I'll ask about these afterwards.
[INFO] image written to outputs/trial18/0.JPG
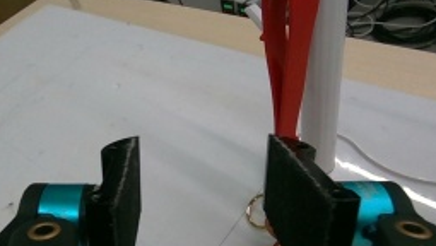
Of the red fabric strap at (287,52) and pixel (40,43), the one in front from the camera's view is the red fabric strap at (287,52).
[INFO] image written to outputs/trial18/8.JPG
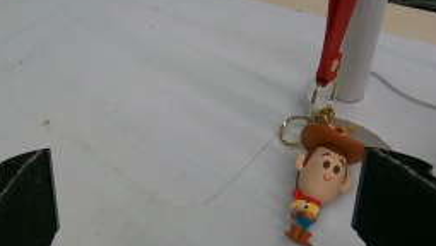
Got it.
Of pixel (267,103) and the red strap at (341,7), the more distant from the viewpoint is pixel (267,103).
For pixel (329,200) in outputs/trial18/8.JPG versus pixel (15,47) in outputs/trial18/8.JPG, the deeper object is pixel (15,47) in outputs/trial18/8.JPG.
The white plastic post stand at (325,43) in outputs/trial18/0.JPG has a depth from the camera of 7 inches.
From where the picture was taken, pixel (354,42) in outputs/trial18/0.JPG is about 15 inches away.
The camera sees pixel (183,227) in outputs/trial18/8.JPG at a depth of 9 inches.
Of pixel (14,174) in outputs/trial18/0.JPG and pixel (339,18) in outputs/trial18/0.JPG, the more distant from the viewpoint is pixel (14,174) in outputs/trial18/0.JPG.
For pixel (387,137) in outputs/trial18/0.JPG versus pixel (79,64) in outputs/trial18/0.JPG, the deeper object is pixel (79,64) in outputs/trial18/0.JPG.
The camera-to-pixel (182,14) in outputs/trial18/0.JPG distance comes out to 19 inches.
